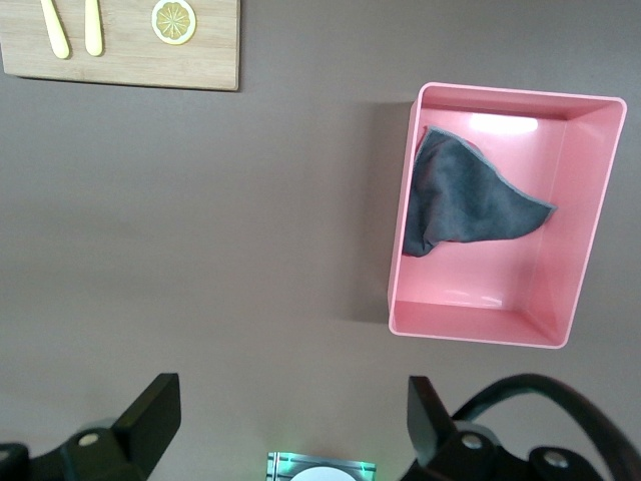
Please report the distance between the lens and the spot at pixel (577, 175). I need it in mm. about 523 millimetres
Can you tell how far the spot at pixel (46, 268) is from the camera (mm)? about 625 millimetres
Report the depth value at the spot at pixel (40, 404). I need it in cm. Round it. about 69 centimetres
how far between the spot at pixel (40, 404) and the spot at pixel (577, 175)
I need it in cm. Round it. about 95 centimetres
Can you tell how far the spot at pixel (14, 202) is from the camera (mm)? about 601 millimetres
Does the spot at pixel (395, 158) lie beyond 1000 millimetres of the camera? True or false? false
